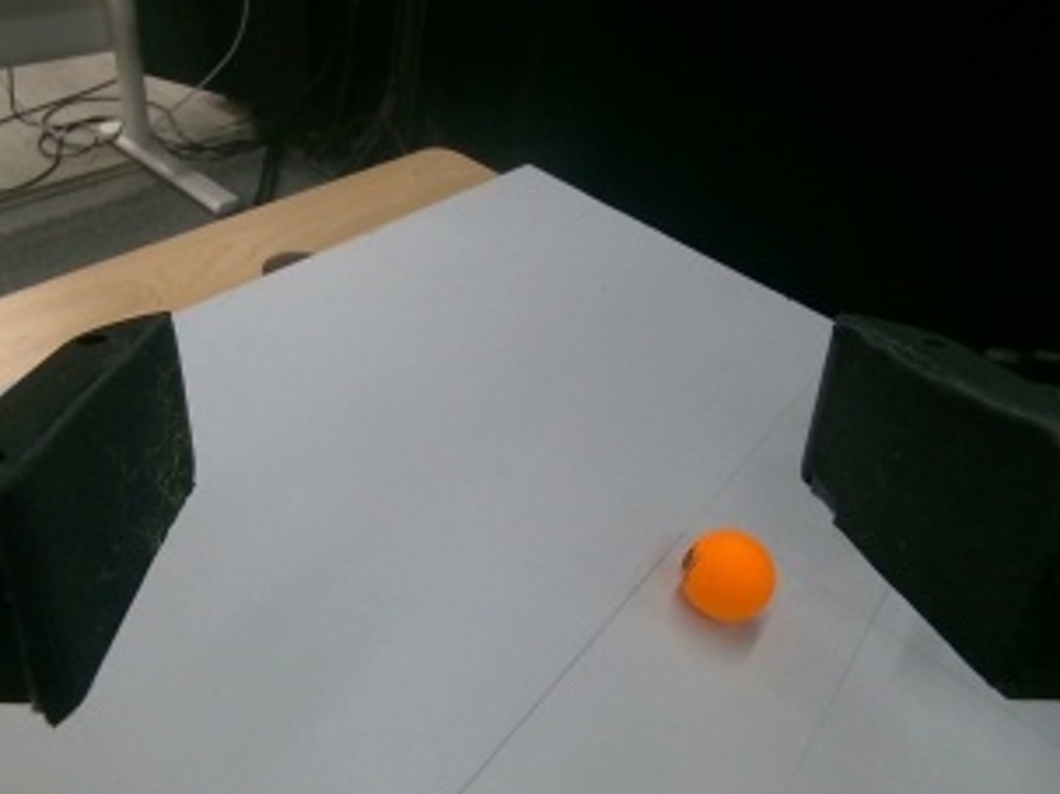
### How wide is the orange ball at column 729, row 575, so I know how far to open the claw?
The span of the orange ball at column 729, row 575 from edge to edge is 1.6 inches.

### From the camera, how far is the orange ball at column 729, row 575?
The camera's distance to the orange ball at column 729, row 575 comes out to 12.8 inches.

